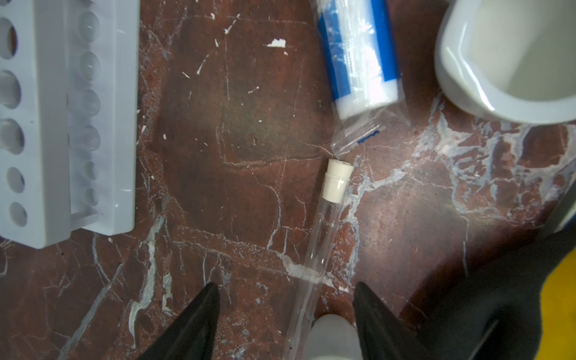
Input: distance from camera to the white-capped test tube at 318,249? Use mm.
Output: About 139 millimeters.
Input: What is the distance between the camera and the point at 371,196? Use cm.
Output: About 12.8 centimeters.
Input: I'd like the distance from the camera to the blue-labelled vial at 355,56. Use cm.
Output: About 8.9 centimeters.
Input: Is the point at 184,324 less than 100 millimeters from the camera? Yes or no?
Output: Yes.
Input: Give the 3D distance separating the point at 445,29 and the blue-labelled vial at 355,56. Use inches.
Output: About 1.3 inches.
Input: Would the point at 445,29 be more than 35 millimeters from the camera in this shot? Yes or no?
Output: Yes.
